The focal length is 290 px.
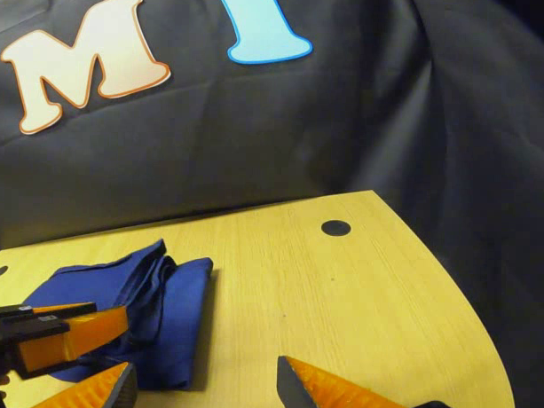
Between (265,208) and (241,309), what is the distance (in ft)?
1.016

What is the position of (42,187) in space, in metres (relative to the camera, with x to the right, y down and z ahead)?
(-0.554, -0.071, 0.534)

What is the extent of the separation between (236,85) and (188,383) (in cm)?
56.8

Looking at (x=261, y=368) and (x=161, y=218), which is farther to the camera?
(x=161, y=218)

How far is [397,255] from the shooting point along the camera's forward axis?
44.3 cm

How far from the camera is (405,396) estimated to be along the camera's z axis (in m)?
0.216

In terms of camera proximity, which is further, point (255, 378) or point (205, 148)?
point (205, 148)

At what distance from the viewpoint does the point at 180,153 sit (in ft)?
1.867

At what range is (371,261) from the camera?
438mm

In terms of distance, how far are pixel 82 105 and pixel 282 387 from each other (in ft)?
2.132

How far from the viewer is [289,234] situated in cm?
53.5

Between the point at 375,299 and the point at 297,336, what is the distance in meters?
0.128

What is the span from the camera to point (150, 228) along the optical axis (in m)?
0.628

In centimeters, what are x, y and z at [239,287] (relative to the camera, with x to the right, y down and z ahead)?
(-4.8, 14.5, 41.5)

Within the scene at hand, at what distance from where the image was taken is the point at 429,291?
0.358 m

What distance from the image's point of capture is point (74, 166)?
533 mm

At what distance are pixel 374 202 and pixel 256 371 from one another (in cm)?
47.0

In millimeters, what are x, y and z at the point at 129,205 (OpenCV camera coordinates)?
(-330, -4, 604)

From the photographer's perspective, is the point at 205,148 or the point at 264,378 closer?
the point at 264,378

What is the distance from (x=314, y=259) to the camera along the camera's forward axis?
0.460m

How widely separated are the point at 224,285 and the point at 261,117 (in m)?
0.375
